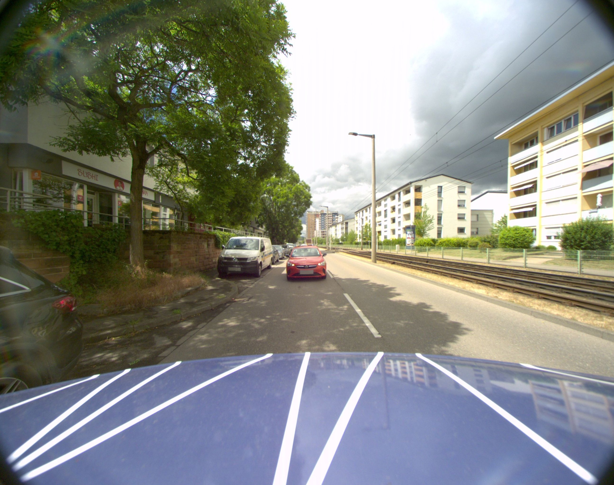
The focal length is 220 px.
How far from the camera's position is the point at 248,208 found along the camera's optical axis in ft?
25.2

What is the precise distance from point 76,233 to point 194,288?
296 centimetres

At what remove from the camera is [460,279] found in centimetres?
952

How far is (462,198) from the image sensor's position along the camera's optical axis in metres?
42.8

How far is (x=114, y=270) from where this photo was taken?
688cm

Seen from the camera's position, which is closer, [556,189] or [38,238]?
[38,238]

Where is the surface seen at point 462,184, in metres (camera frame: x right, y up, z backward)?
(30.48, 11.99, -42.74)

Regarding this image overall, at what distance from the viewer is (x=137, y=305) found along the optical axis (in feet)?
15.2

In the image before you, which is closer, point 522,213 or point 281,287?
point 281,287

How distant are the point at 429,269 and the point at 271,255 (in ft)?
33.6

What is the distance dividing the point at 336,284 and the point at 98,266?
743 centimetres

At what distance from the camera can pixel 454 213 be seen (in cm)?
4275

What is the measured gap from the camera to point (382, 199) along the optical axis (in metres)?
58.4

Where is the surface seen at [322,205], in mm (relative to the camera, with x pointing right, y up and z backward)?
(3178, 8579, -47599)

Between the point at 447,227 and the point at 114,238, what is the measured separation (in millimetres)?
49382

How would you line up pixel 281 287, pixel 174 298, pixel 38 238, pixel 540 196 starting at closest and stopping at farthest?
pixel 38 238, pixel 174 298, pixel 281 287, pixel 540 196

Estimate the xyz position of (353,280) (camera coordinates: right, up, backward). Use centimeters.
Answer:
(197, -153, -934)

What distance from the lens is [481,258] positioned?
19.1 metres

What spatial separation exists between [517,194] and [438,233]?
54.9 feet

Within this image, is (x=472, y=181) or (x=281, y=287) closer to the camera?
(x=281, y=287)

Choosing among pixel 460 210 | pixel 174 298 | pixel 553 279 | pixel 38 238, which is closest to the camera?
pixel 38 238

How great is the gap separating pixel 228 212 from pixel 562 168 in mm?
31099

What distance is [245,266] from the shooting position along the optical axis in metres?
9.25
